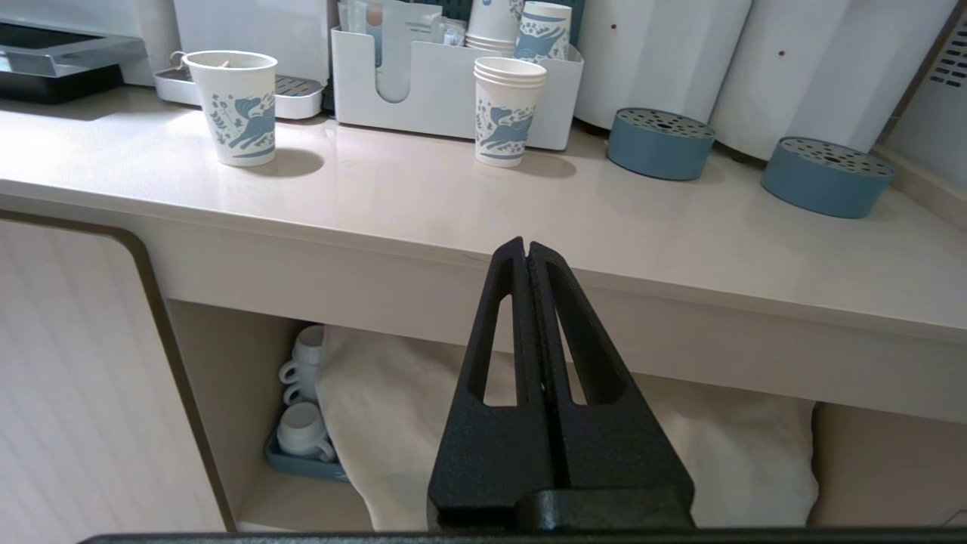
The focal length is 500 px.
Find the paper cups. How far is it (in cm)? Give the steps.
Position in the image: (509, 114)
Endpoints: (503, 167), (511, 57)
Size in the image = sqrt((511 - 503)^2 + (167 - 57)^2) = 110 px
Actual size ≈ 11.3 cm
Depth = focal length * actual size / size in the image = 500 * 11.3 / 110 = 51.4 cm
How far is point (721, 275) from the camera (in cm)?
40.2
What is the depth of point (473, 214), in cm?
43.8
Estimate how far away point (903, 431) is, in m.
0.57
